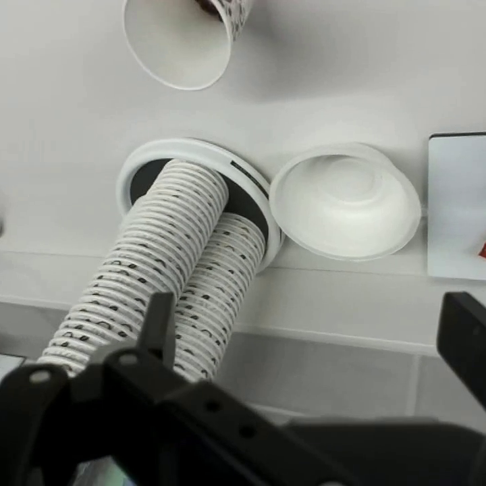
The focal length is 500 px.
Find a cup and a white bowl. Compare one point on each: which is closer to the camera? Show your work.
Cup: at (181, 31), depth ≈ 40.4 cm
White bowl: at (343, 196), depth ≈ 56.4 cm
Compare the depths: 40.4 < 56.4
Closer to the camera: cup
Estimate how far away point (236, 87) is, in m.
0.51
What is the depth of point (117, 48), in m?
0.53
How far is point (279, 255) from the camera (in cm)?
68.9
